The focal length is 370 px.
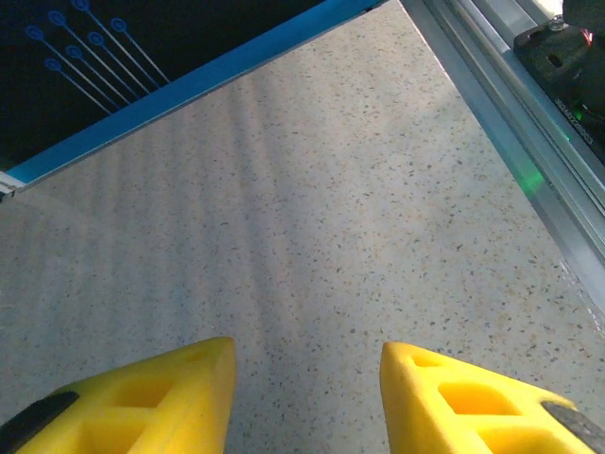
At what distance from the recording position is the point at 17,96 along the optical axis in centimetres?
51.3

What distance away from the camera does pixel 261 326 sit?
0.307 meters

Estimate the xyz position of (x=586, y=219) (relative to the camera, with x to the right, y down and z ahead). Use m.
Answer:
(0.196, -0.005, 0.252)

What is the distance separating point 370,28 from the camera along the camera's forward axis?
411 millimetres

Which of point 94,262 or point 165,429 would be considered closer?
point 165,429

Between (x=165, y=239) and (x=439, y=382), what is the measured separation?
0.365 m

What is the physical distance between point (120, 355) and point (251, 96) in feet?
1.027

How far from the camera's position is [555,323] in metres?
0.230

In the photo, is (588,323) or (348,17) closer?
(588,323)

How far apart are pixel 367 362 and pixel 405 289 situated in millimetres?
60

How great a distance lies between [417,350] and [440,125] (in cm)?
28.3

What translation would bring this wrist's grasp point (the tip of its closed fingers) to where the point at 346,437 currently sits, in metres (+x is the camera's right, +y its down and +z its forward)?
(0.029, 0.109, 0.155)

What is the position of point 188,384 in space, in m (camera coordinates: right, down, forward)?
(-0.021, 0.029, 0.068)

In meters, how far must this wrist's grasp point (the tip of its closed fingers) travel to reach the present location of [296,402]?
0.202

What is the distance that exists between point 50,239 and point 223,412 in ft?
1.621

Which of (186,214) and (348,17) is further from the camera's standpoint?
(348,17)

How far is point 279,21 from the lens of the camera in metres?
0.490

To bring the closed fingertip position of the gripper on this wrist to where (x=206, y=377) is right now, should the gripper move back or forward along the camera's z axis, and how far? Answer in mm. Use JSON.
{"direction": "back", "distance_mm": 22}

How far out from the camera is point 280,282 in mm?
318

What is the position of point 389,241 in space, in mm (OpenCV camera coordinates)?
(70, 12, 296)

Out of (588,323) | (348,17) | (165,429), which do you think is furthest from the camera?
(348,17)

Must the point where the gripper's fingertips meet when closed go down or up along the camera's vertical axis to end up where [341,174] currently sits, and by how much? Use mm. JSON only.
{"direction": "up", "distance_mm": 82}

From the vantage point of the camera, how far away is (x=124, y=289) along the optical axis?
0.384 m

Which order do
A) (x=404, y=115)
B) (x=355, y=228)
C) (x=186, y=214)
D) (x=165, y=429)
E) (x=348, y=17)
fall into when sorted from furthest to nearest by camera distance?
(x=348, y=17) > (x=186, y=214) > (x=404, y=115) > (x=355, y=228) > (x=165, y=429)

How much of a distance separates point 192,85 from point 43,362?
39.0 centimetres

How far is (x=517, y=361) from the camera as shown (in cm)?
22.9

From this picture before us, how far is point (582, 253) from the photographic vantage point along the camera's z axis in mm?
242
